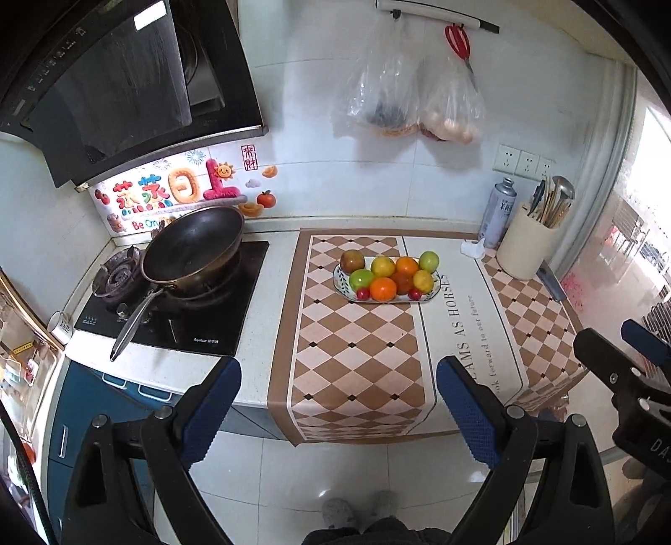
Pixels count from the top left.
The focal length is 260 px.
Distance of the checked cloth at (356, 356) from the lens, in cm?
Roughly 52.1 centimetres
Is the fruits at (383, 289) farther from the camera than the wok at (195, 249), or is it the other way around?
The wok
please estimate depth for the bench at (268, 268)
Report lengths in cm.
Roughly 70.8 centimetres
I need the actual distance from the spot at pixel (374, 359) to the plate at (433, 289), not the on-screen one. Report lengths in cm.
Roughly 23.8 centimetres
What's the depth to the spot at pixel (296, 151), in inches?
Roughly 25.2 inches
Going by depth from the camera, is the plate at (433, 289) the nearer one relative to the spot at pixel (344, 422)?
No
